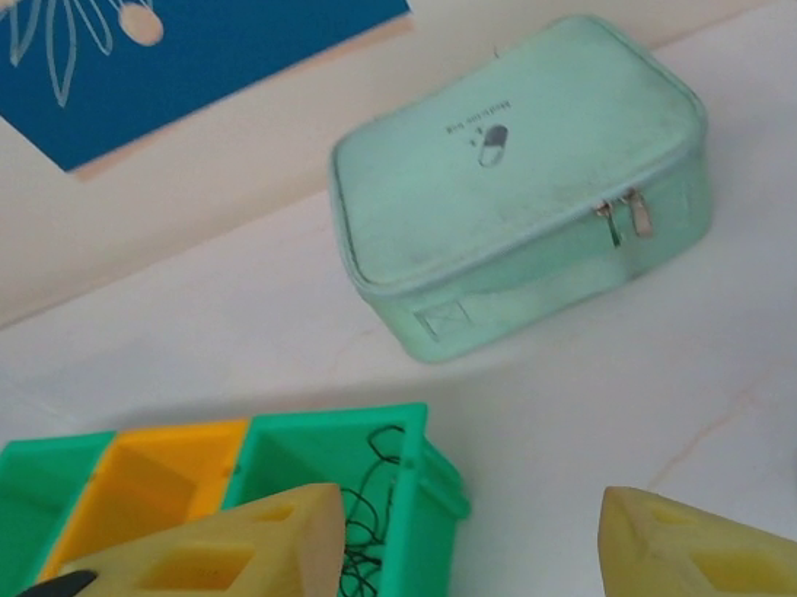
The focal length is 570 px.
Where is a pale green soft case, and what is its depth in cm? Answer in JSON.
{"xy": [513, 195], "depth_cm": 37.2}
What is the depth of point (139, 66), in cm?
53.7
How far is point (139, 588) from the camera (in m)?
0.06
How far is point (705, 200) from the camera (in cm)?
38.3
